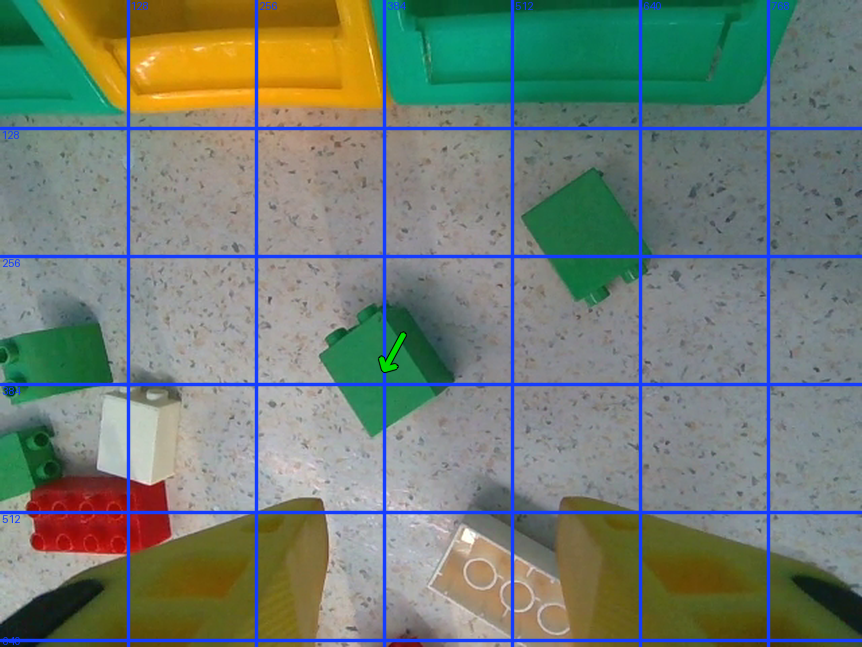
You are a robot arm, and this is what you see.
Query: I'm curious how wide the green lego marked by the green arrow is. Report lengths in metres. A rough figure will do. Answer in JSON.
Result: {"answer_m": 0.04}
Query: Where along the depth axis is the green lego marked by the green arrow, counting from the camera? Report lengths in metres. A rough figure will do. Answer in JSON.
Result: {"answer_m": 0.20}
